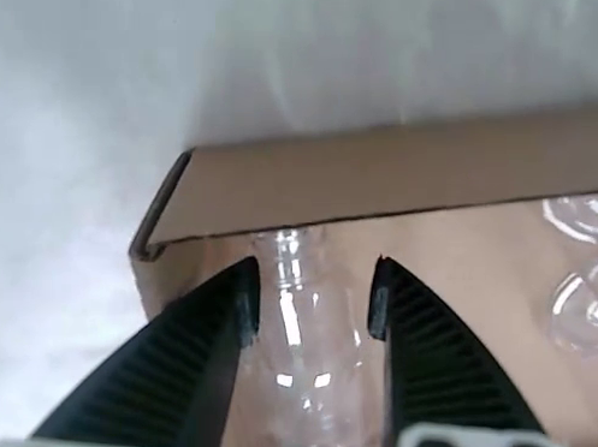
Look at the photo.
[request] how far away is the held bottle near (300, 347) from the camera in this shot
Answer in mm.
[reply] 169 mm
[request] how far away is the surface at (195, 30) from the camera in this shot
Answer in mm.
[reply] 129 mm
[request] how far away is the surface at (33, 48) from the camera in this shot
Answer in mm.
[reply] 130 mm
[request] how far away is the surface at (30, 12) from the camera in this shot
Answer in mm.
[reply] 127 mm
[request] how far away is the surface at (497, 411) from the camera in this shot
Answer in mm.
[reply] 89 mm
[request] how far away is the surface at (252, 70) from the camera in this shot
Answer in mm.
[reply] 132 mm
